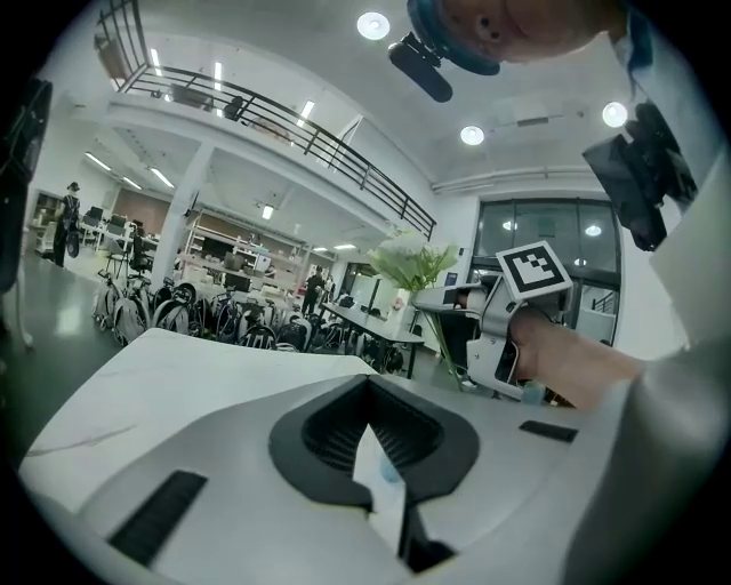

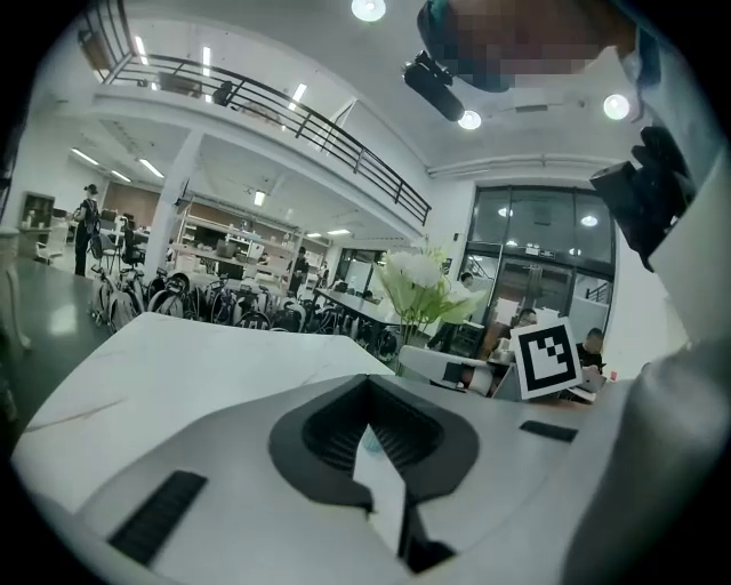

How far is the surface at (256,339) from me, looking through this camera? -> 0.43 metres
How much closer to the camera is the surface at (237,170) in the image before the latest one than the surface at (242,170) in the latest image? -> 0.33 metres
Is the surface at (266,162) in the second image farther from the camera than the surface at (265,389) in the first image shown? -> Yes
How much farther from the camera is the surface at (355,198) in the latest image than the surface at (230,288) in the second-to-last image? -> 0.99 metres
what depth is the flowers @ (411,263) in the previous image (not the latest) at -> 0.26 metres
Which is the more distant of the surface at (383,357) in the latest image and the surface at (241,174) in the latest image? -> The surface at (241,174) in the latest image
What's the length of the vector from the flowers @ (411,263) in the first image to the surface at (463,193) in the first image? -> 5.40 metres
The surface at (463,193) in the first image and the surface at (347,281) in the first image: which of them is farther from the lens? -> The surface at (347,281) in the first image
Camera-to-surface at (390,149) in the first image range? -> 3.46 metres
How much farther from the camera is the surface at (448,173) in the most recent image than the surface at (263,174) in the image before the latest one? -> 1.60 metres
